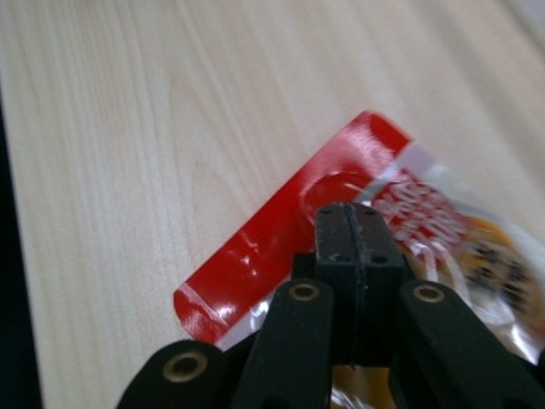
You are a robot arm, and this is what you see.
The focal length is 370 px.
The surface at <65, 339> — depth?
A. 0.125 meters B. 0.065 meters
A
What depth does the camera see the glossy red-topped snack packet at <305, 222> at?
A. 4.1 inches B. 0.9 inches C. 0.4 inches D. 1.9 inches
A
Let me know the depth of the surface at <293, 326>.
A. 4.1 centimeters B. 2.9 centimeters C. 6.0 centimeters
C
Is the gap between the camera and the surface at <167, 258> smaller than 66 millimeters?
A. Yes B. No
B
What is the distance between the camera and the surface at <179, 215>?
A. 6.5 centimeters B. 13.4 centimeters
B
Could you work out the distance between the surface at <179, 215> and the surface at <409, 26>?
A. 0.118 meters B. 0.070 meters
A
